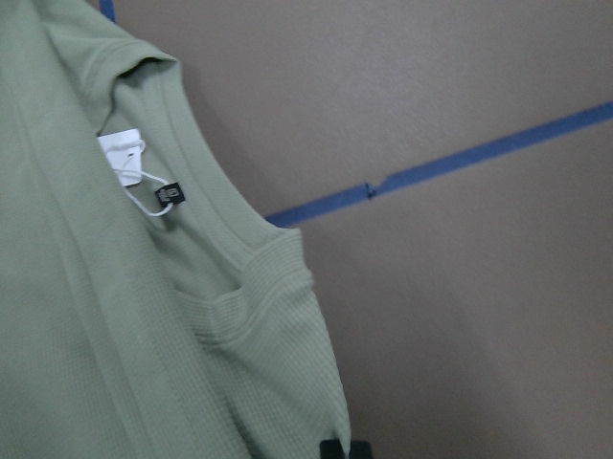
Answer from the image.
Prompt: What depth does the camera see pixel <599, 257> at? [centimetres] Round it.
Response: 22 cm

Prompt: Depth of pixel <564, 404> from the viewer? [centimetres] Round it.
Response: 20 cm

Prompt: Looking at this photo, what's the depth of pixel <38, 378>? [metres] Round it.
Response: 0.23 m

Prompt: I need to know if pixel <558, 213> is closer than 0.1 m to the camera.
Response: no

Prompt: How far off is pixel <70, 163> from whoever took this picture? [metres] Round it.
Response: 0.25 m

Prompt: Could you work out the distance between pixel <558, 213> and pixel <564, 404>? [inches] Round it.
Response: 4 in

